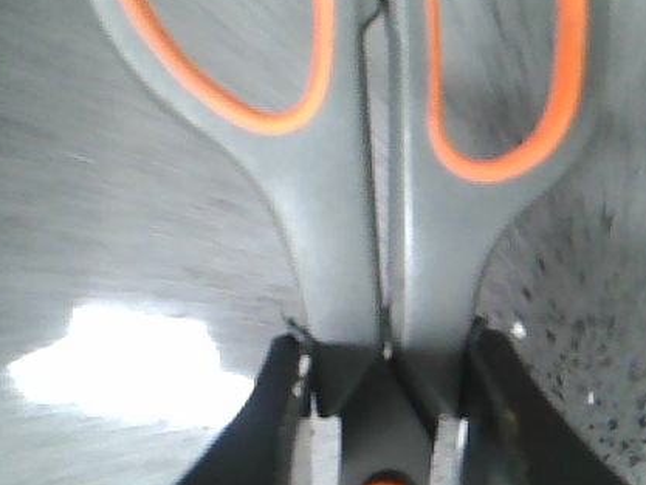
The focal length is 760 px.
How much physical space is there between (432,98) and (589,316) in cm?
11.8

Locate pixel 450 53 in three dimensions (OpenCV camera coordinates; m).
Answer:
(0.034, -0.051, 0.201)

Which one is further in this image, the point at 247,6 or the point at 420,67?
the point at 247,6

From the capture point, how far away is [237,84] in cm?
21.4

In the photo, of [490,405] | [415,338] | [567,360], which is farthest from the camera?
[567,360]

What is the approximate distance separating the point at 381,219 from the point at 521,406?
95mm

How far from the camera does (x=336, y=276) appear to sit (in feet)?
0.38

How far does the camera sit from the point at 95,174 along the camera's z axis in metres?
0.22

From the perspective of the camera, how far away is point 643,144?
8.02 inches

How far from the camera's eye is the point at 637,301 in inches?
8.01

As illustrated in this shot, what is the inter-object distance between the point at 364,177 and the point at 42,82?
5.55 inches

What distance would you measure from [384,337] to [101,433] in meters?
0.13

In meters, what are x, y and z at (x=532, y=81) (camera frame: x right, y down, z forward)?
(0.058, -0.044, 0.204)

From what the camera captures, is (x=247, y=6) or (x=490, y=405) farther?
(x=247, y=6)

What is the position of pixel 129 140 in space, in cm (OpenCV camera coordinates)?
(-5.4, -2.9, 21.7)

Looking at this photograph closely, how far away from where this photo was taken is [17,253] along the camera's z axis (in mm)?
220

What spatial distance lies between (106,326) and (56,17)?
0.09 m

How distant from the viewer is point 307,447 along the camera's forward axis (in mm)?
113

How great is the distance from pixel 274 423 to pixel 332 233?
3.2cm

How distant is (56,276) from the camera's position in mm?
219

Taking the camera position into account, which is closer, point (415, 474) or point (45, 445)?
point (415, 474)

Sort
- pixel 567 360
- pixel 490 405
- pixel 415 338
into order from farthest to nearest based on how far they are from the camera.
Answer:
pixel 567 360 > pixel 415 338 > pixel 490 405

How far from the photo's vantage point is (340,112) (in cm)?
11.0
